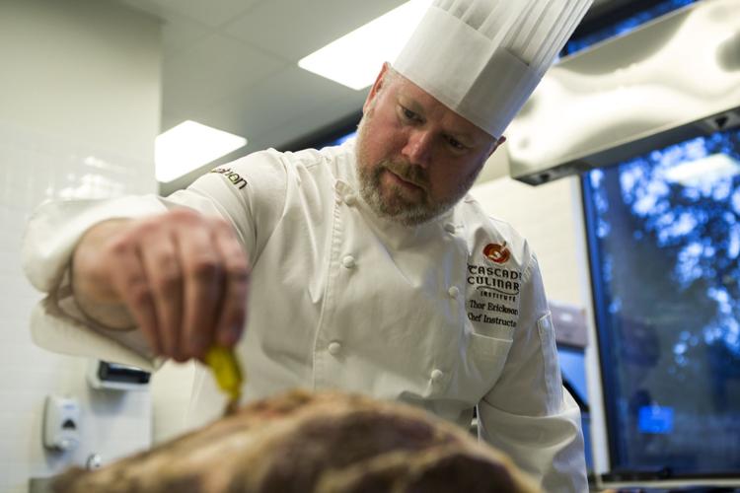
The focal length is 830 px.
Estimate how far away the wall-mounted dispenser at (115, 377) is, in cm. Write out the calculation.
Edge pixels: (87, 372), (149, 384)
Physical span ≈ 27.1 cm
Span in the image = √((149 − 87)² + (384 − 372)²) = 63 px
Distance from the camera = focal length × physical span ÷ span in the image = 830 × 27.1 ÷ 63 = 357.0 cm
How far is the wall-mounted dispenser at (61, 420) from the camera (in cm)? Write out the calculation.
Edge pixels: (61, 396), (61, 451)
Physical span ≈ 22.2 cm
Span in the image = 451 − 396 = 55 px
Distance from the camera = focal length × physical span ÷ span in the image = 830 × 22.2 ÷ 55 = 335.0 cm
